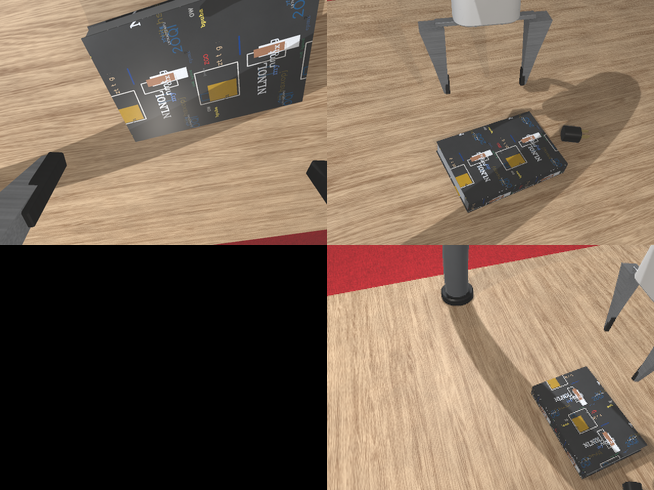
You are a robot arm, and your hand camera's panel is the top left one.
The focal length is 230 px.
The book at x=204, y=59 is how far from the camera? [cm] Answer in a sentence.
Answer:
The book at x=204, y=59 has a depth from the camera of 21.3 cm.
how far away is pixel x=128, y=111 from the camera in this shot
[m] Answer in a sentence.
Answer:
The z-distance from the camera to pixel x=128, y=111 is 0.247 m.
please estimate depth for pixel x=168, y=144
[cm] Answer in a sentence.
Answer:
In camera coordinates, pixel x=168, y=144 has a depth of 32.8 cm.
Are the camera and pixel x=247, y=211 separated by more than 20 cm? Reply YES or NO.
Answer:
YES
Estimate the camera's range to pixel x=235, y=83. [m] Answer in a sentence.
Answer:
Measured from the camera, pixel x=235, y=83 is 0.232 m away.
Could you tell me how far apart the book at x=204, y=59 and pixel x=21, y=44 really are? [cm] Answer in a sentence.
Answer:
Pixel x=21, y=44 lies at a distance from the book at x=204, y=59 of about 17.5 cm.
